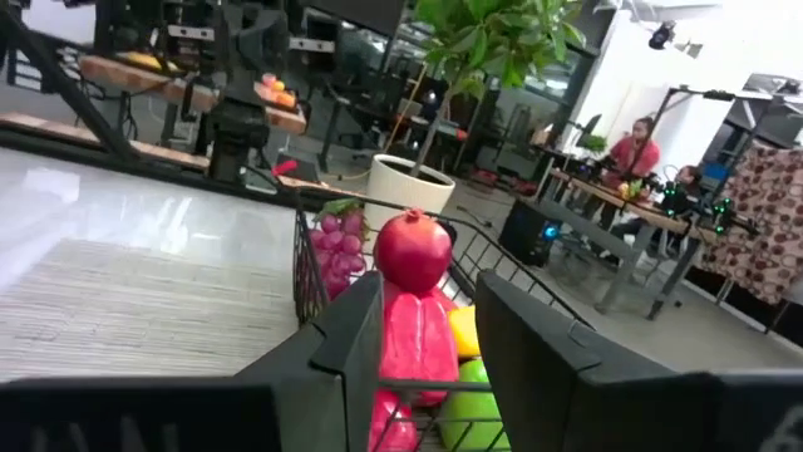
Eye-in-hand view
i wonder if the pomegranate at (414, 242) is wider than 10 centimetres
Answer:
No.
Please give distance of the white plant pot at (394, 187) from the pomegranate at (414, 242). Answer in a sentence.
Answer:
The Euclidean distance from the white plant pot at (394, 187) to the pomegranate at (414, 242) measures 19.3 centimetres.
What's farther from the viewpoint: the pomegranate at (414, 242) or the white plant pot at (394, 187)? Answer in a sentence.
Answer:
Of the pomegranate at (414, 242) and the white plant pot at (394, 187), the one with the larger depth is the white plant pot.
